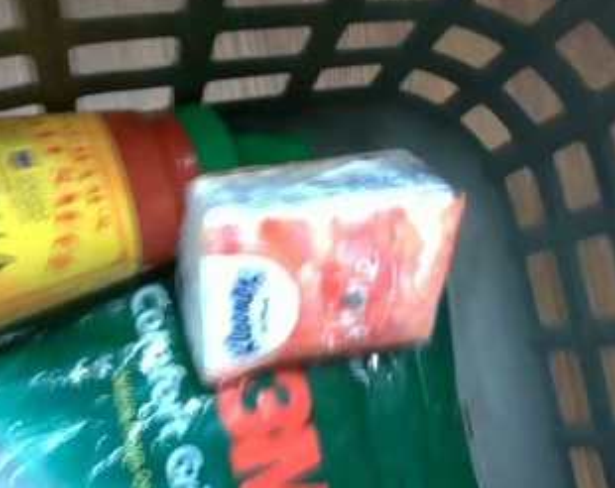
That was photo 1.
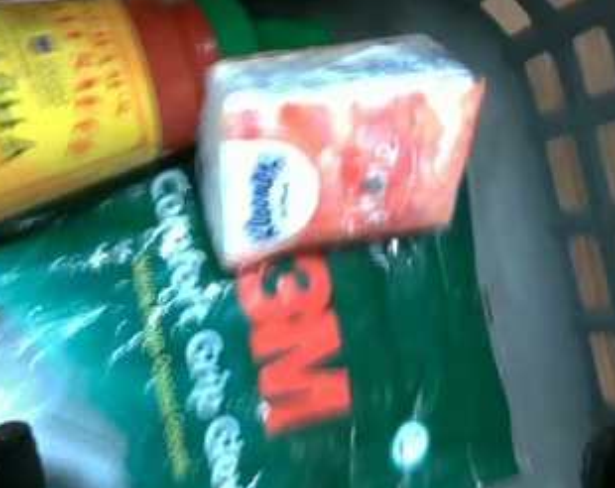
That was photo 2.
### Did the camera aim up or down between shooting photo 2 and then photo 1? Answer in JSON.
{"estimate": "up"}

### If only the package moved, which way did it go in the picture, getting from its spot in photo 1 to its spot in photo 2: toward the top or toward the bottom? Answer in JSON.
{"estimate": "toward the top"}

